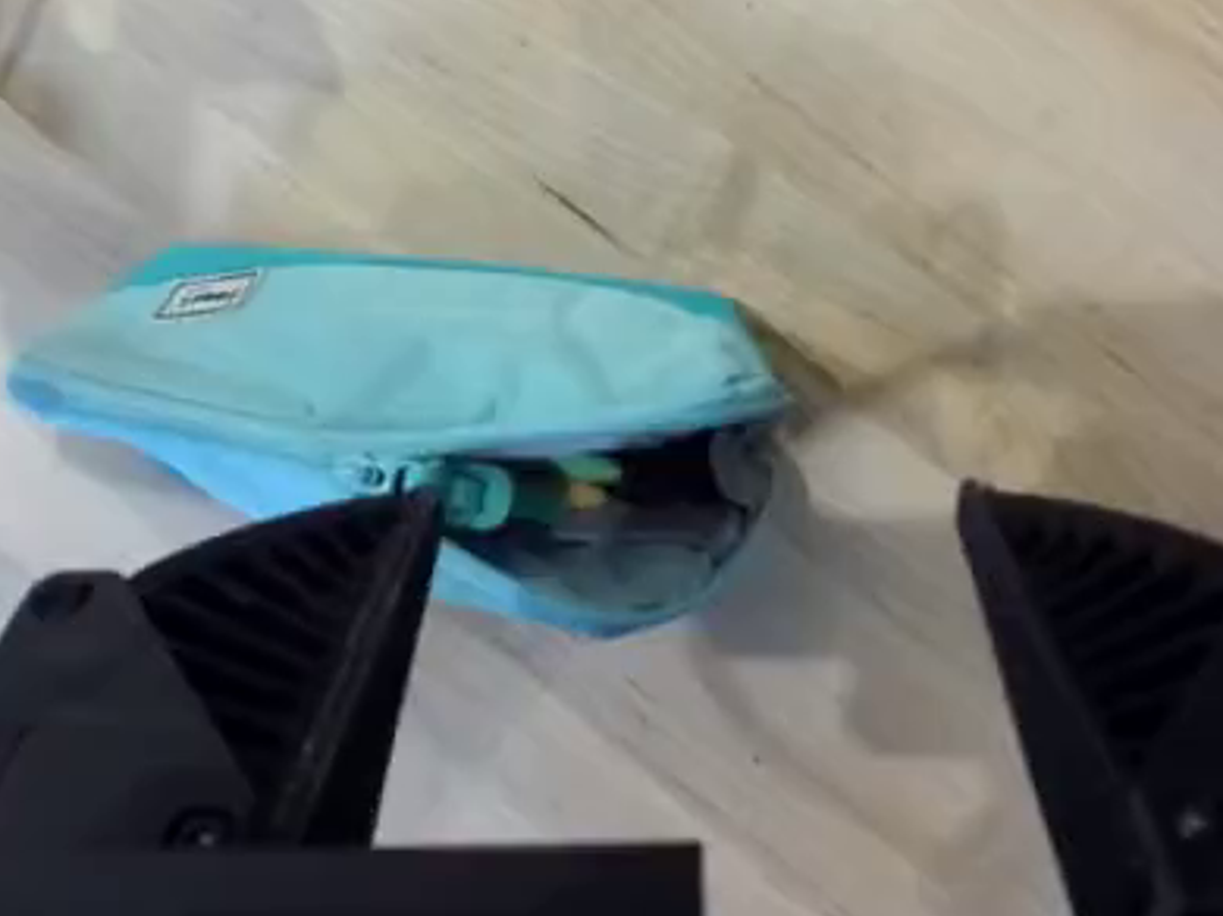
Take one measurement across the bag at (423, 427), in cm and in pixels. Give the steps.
Physical size ≈ 22.3 cm
Edges: (16, 362), (771, 483)
Size in pixels = √((771 − 16)² + (483 − 362)²) = 765 px
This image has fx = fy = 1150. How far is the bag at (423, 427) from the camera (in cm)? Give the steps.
Distance from the camera = focal length × physical size / size in pixels = 1150 × 22.3 / 765 = 33.5 cm
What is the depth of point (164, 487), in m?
0.412
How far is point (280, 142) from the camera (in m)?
0.395
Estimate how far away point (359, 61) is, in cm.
38.6
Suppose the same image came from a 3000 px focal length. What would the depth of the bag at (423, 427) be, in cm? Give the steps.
Distance from the camera = focal length × physical size / size in pixels = 3000 × 22.3 / 765 = 87.5 cm
